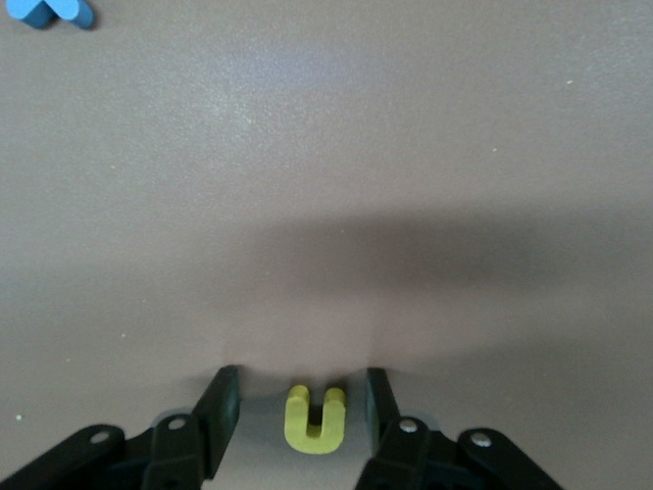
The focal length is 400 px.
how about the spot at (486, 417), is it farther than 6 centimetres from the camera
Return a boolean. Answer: True
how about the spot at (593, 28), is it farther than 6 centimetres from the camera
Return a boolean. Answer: True
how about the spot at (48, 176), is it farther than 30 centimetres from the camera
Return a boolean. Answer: False
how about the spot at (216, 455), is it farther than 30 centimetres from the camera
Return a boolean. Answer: False
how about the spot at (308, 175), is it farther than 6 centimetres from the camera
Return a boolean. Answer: True
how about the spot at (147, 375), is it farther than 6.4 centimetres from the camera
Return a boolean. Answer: True
